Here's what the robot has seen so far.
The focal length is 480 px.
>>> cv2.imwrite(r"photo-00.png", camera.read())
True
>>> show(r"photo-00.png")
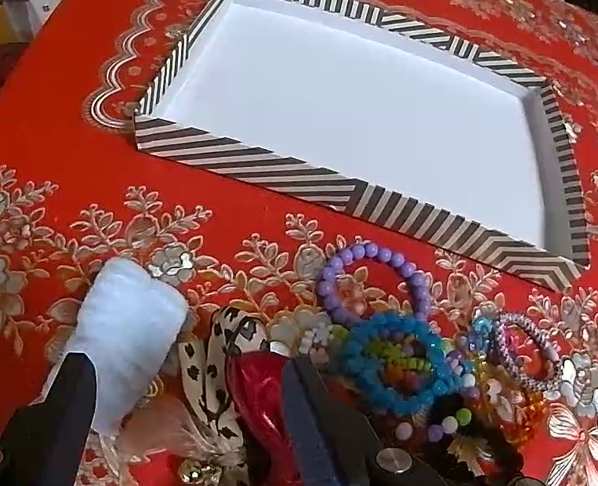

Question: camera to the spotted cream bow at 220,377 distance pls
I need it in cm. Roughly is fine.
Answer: The camera is 21 centimetres from the spotted cream bow at 220,377.

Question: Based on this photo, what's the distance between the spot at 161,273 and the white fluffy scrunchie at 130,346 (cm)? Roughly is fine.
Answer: I get 7 centimetres.

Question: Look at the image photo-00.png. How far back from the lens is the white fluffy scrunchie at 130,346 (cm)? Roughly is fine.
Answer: Roughly 21 centimetres.

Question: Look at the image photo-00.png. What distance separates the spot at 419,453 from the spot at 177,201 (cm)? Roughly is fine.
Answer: 21 centimetres or so.

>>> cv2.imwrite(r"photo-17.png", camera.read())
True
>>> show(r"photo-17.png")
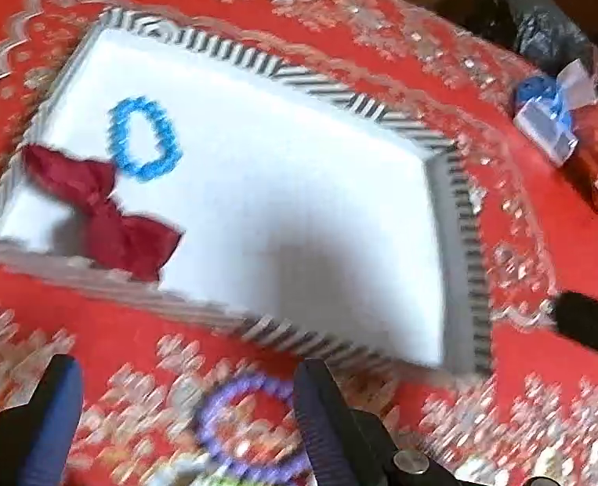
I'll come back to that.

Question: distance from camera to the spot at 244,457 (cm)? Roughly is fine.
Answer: Roughly 24 centimetres from the viewpoint.

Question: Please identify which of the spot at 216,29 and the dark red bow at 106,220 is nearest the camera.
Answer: It's the dark red bow at 106,220.

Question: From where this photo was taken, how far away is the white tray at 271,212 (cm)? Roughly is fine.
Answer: Roughly 33 centimetres from the viewpoint.

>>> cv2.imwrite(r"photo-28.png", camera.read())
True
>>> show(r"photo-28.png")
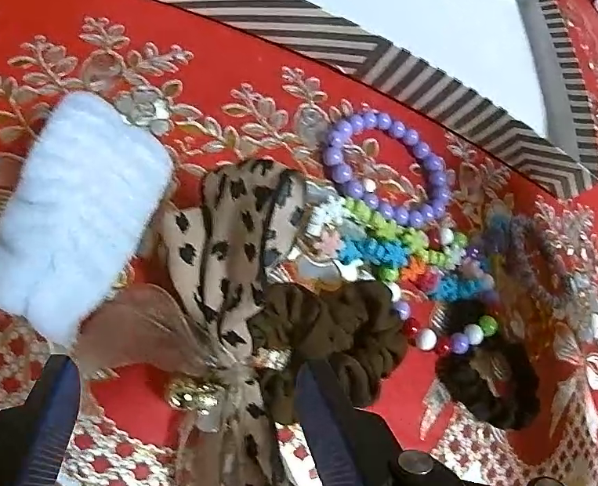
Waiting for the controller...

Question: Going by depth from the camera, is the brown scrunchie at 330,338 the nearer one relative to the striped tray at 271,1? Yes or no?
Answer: Yes.

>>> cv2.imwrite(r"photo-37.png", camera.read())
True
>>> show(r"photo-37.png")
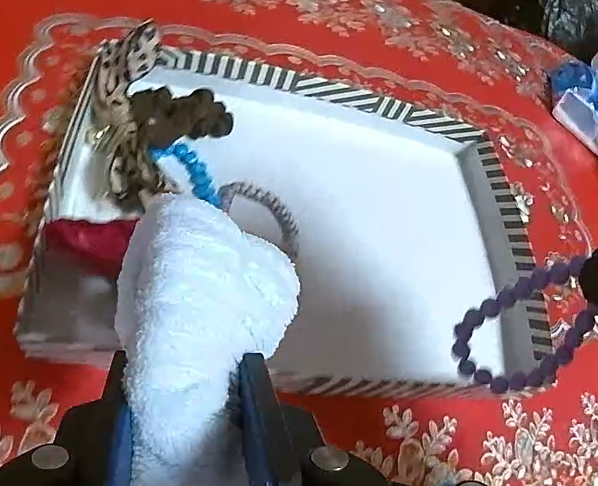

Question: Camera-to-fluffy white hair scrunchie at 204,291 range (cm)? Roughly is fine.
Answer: The depth is 11 centimetres.

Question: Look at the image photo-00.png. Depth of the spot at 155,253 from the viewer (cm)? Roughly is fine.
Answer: It's about 28 centimetres away.

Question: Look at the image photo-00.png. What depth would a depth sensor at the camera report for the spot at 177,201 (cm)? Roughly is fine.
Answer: Approximately 30 centimetres.

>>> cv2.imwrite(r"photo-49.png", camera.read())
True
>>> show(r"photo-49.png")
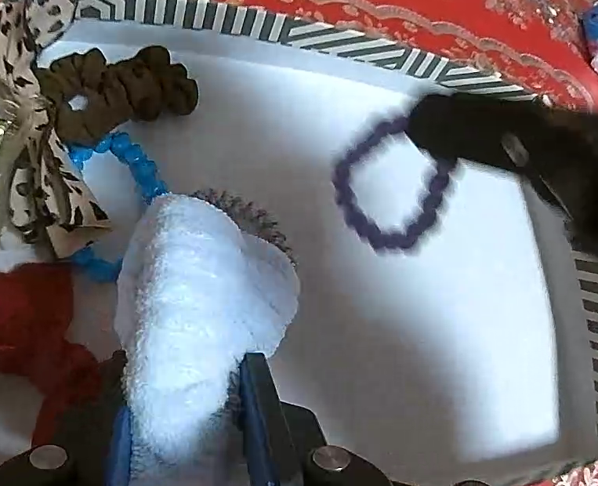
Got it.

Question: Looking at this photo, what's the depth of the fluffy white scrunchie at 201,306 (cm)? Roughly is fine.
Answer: It's about 10 centimetres away.

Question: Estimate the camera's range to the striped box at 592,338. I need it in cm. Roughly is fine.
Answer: Close to 24 centimetres.

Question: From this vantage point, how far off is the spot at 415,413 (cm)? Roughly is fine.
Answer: 21 centimetres.

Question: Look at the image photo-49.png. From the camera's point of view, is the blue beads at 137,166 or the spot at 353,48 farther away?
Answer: The spot at 353,48 is further away.

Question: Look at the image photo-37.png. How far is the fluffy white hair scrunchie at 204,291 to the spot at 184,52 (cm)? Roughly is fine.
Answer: I'd say 27 centimetres.

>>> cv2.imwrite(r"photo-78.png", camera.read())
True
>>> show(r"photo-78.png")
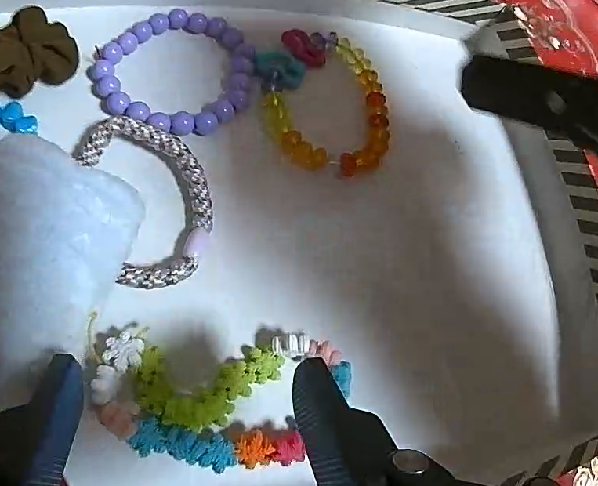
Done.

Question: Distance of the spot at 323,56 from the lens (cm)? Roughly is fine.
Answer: I'd say 21 centimetres.

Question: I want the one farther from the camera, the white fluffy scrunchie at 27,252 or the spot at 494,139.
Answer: The spot at 494,139, it's more distant.

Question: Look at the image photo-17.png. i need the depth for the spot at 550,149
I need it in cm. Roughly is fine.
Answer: Roughly 63 centimetres from the viewpoint.

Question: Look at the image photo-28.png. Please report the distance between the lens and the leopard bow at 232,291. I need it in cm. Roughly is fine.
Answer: Looks like 16 centimetres.

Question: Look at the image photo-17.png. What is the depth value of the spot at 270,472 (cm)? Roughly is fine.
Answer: The camera is 24 centimetres from the spot at 270,472.

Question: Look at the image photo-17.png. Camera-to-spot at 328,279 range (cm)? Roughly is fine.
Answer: Roughly 33 centimetres.

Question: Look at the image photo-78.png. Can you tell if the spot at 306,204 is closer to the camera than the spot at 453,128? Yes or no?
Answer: Yes.

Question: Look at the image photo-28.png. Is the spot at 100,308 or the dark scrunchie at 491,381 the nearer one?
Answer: That would be the spot at 100,308.

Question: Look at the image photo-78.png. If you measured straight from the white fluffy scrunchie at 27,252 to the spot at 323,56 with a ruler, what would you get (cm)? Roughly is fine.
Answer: Approximately 16 centimetres.

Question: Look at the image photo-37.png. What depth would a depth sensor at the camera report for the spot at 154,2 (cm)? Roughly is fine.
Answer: The depth is 41 centimetres.

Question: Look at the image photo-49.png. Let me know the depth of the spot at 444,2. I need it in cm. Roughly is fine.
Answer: Around 38 centimetres.

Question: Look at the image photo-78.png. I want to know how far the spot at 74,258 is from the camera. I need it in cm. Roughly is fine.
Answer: 11 centimetres from the camera.

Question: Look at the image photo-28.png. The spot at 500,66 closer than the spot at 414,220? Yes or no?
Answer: No.

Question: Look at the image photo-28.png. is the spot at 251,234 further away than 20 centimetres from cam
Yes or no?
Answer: No.

